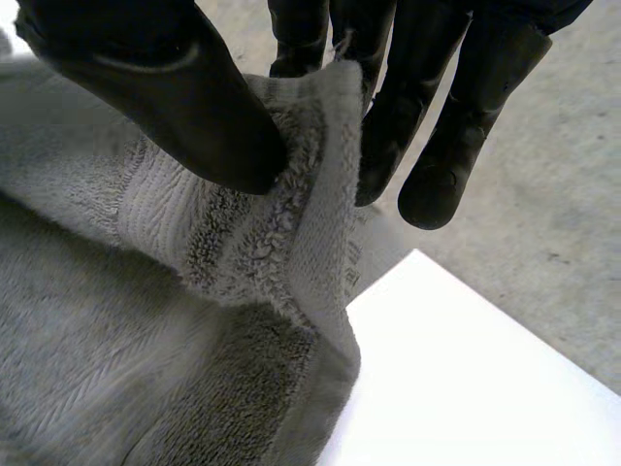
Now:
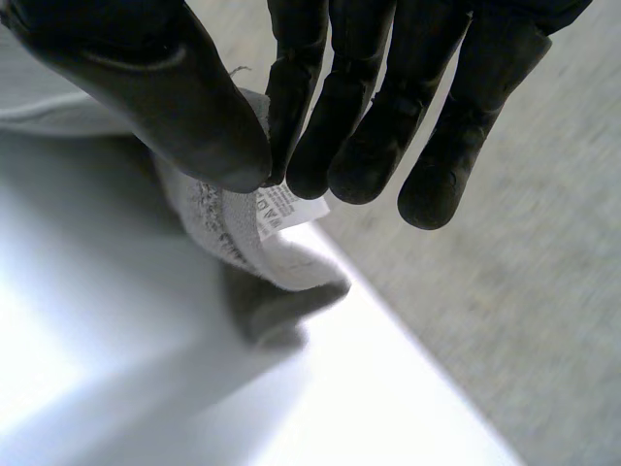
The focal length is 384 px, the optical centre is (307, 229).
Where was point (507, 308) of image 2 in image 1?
[591, 252]
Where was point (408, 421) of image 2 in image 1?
[519, 388]
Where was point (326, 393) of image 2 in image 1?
[434, 372]
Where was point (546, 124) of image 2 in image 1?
[597, 48]
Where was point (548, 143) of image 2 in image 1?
[603, 67]
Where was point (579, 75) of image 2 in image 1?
out of view
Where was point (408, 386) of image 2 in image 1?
[506, 353]
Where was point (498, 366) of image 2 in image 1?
[593, 316]
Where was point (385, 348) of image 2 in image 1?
[470, 318]
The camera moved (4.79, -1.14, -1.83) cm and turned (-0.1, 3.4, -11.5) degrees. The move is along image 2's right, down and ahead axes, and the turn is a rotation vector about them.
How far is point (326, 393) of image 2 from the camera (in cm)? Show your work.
Match in image 1: (434, 372)
Lens distortion: small
With the camera's turn undone = (434, 372) rotated by (0.1, -3.4, 11.5) degrees = (379, 389)
Parallax in x = 379 - 326 = 53 px
Pixels from centre = 379 - 307 = 72 px
Depth = (focal length * move right - pixels from centre * move ahead) / parallax = (384 * 4.79 - 72 * (-1.83)) / 53 = (1839.36 - (-131.76)) / 53 = 1971.12 / 53 = 37.2 cm
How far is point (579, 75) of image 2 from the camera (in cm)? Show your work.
Match in image 1: out of view, so can't triangulate
Depth by eye ~ 48.8 cm
